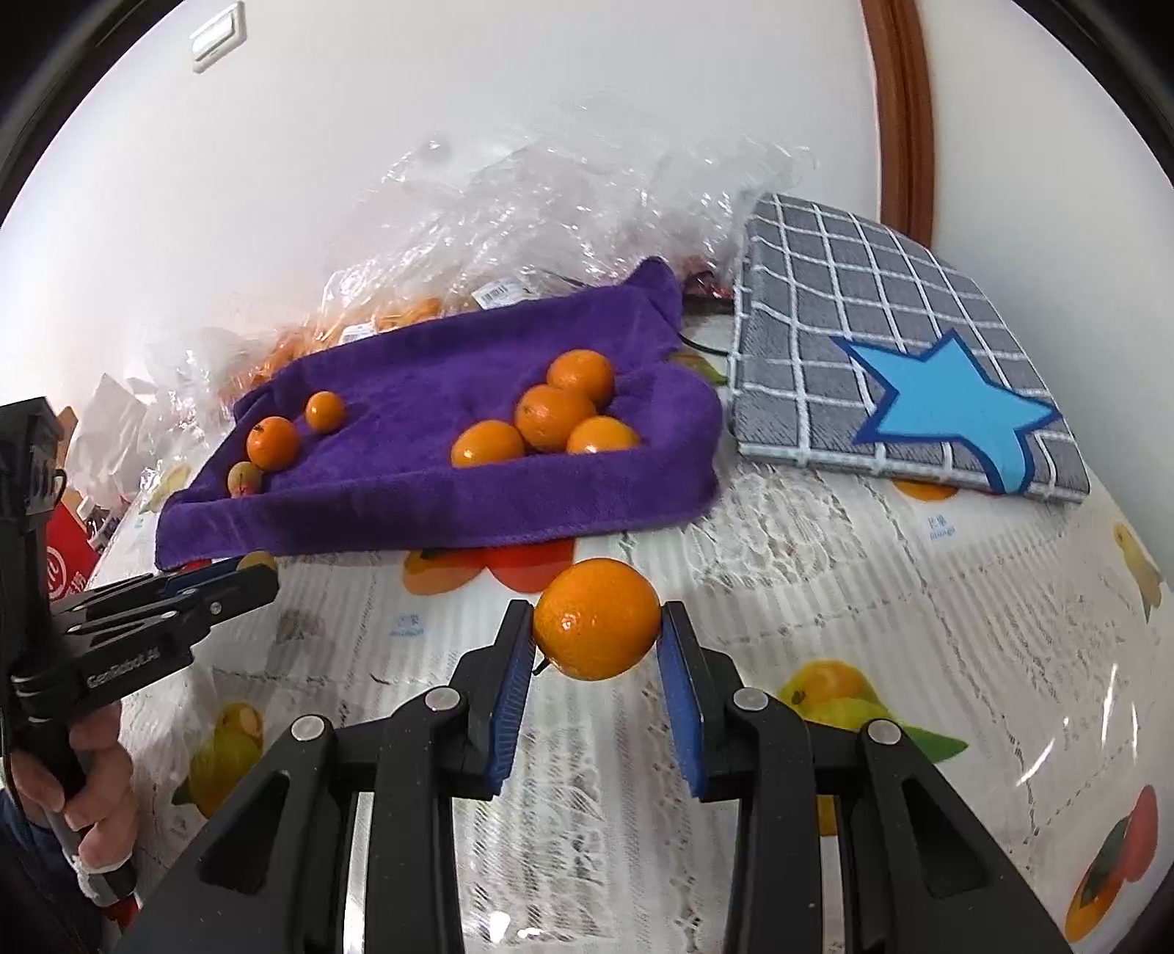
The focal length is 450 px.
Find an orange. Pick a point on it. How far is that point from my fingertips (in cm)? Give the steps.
Where the fingertips would meet: pixel (599, 623), depth ≈ 12.9 cm
Orange: pixel (596, 618), depth ≈ 11.0 cm
Forward = object depth - fingertip depth = 11.0 - 12.9 = -1.9 cm
Right of the fingertips ≈ -0.1 cm
Down from the fingertips ≈ -0.7 cm
Straight-line distance = sqrt(forward^2 + right^2 + down^2) = sqrt((-1.9)^2 + (-0.1)^2 + (-0.7)^2) = 2.0 cm
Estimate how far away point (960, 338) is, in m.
0.234
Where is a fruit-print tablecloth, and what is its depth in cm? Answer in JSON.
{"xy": [916, 603], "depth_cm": 14.7}
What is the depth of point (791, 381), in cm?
22.7
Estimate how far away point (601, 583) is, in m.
0.114
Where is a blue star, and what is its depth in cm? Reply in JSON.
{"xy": [902, 368], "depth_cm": 22.8}
